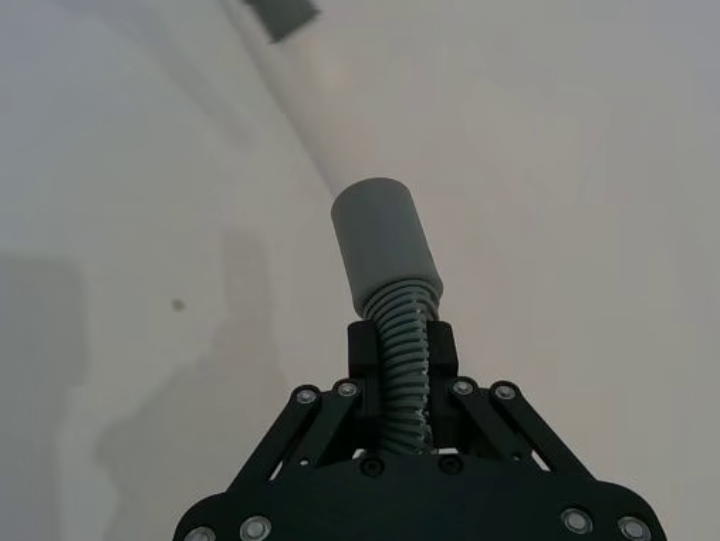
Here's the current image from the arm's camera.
Prompt: Is the spot at pixel 141,311 farther from the camera than the spot at pixel 658,301, or is it the other way around?
Response: The spot at pixel 658,301, by depth.

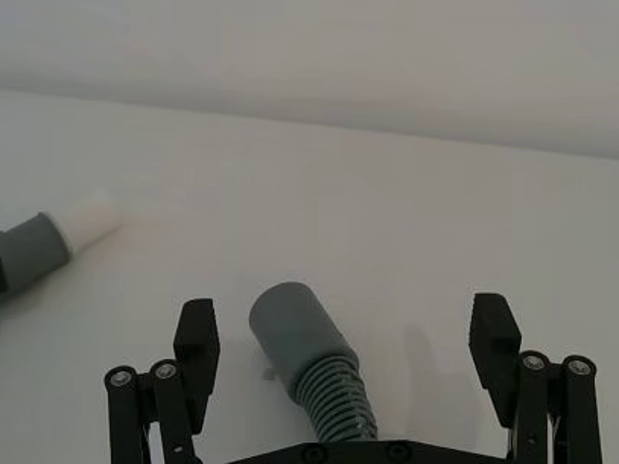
Prompt: Is the spot at pixel 519,276 farther from the camera than the spot at pixel 70,405, or is it the other way around?
Response: The spot at pixel 519,276, by depth.

